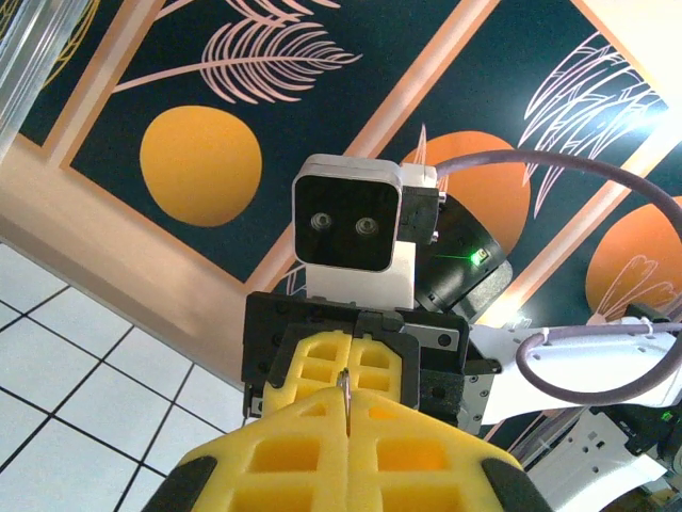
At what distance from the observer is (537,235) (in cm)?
67.6

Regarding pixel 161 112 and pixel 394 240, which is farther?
pixel 161 112

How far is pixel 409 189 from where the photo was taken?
0.17 meters

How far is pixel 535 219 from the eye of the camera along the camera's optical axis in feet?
2.19

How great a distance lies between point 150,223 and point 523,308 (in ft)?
2.05

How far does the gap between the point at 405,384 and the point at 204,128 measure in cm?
56.0

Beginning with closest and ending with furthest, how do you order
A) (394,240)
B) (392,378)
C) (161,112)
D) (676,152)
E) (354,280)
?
(392,378), (394,240), (354,280), (161,112), (676,152)

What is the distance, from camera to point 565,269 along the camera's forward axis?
0.70 metres

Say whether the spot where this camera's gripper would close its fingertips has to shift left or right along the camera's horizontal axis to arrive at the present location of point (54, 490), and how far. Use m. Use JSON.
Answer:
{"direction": "left", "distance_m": 0.248}

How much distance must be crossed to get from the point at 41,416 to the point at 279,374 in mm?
395

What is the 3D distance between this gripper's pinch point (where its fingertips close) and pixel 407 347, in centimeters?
7.0

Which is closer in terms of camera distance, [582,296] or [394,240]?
[394,240]

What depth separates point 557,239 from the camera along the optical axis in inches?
26.76

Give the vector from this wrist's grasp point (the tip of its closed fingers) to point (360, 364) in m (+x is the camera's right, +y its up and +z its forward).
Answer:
(0.007, -0.005, 0.061)

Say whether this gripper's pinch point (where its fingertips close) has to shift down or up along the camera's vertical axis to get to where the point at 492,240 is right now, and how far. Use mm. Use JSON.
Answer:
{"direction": "up", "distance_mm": 45}

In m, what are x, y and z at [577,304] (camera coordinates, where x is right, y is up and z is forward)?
(0.409, -0.079, 0.719)

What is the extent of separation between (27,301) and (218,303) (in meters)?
0.26

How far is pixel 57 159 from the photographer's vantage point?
60.8 cm

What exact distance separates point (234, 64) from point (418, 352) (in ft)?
1.80

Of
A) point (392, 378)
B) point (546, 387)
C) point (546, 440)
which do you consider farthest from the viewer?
point (546, 440)

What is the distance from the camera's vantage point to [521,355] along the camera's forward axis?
305 millimetres

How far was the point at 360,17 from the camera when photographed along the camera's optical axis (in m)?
0.57

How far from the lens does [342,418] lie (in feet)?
0.25

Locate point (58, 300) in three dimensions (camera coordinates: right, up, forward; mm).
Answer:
(-363, -54, 539)

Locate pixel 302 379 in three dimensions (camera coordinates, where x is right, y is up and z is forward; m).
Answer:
(-0.012, -0.040, 0.141)

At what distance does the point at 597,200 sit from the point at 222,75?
59.9 cm

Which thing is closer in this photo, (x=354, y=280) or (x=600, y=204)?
(x=354, y=280)
